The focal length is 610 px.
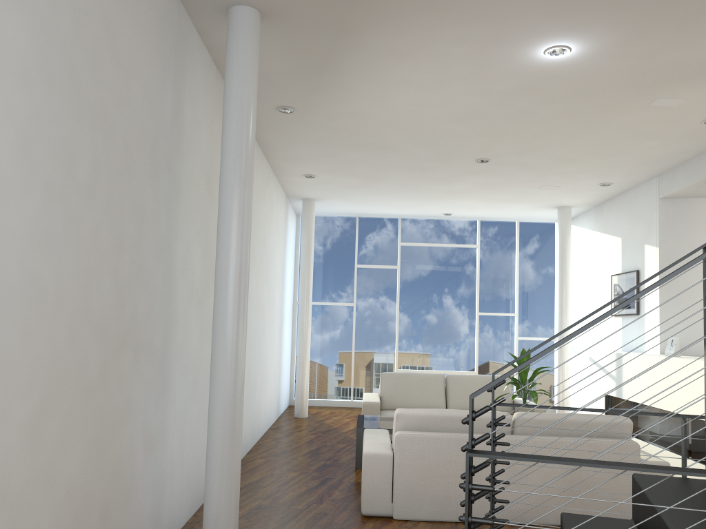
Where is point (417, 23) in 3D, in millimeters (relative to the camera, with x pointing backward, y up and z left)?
(-2817, 1188, -297)

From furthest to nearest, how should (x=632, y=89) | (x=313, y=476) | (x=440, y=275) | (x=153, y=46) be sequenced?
(x=440, y=275) → (x=313, y=476) → (x=632, y=89) → (x=153, y=46)

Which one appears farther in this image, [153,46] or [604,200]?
[604,200]

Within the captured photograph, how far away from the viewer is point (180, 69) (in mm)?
2714

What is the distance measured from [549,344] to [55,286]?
6935 mm

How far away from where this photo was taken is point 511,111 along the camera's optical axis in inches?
154

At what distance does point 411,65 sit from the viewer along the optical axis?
129 inches

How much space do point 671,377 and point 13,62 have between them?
450cm

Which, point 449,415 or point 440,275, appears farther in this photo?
point 440,275

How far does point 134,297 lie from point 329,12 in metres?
1.53

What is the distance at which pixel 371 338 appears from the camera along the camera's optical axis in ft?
25.3

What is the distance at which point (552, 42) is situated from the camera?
9.73 feet

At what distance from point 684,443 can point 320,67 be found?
2496 millimetres

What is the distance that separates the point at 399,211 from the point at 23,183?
6090 mm

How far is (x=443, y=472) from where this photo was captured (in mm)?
3185

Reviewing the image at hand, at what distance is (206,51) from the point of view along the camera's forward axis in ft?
10.3

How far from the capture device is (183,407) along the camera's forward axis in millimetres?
2919

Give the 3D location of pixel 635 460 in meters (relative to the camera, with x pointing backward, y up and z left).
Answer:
(-3.18, -0.94, -1.47)

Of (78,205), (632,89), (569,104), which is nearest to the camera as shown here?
(78,205)

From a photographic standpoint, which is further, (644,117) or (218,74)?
(644,117)

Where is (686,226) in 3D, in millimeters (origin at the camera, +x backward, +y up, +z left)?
(-5269, 468, -2874)

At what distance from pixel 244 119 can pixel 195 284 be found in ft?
2.91

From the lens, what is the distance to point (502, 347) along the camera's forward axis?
771cm
